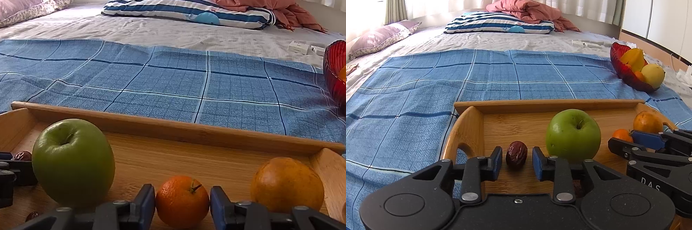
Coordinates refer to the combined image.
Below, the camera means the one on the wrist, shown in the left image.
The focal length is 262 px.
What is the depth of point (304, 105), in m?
0.37
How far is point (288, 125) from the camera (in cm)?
31.0
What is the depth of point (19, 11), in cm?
99.9
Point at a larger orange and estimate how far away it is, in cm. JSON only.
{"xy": [287, 184], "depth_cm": 15.2}
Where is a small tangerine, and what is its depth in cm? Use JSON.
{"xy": [182, 202], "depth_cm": 13.4}
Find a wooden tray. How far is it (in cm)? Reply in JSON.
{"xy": [172, 125], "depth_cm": 25.3}
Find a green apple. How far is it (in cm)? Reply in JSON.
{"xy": [73, 163], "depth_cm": 15.1}
